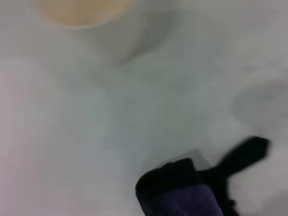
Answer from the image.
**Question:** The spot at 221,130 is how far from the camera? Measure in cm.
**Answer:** Estimated at 22.6 cm.

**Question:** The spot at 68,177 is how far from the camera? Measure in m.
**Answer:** Somewhere near 0.232 m.

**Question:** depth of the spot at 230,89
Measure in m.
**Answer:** Looks like 0.228 m.

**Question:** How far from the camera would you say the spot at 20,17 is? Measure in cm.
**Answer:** 24.3 cm, roughly.

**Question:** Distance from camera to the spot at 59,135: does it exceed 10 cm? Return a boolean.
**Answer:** True

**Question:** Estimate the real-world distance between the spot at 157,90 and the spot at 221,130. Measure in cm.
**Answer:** Roughly 6.3 cm.

